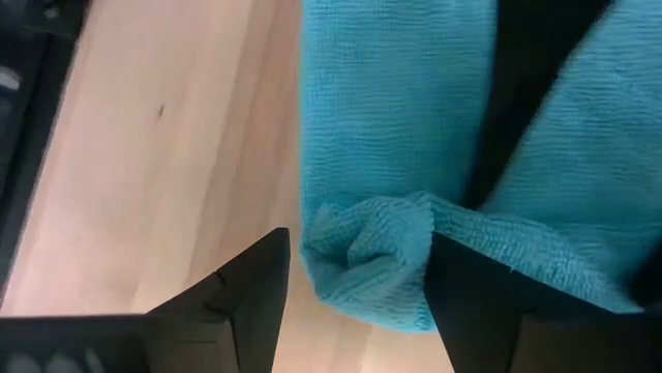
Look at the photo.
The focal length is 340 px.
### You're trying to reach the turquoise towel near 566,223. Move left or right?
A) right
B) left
A)

